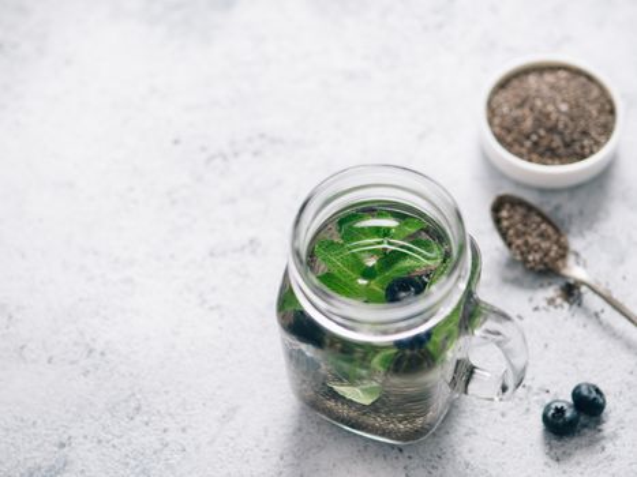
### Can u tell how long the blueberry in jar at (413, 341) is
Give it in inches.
0.6 inches

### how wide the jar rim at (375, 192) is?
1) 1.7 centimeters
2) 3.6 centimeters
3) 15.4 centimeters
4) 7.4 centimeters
4

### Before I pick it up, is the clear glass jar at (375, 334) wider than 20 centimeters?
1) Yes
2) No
2

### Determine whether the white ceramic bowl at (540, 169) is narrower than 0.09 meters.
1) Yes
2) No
1

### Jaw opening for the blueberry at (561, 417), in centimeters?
1.7 centimeters

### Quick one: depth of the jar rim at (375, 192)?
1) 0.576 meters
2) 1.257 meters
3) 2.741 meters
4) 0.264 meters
1

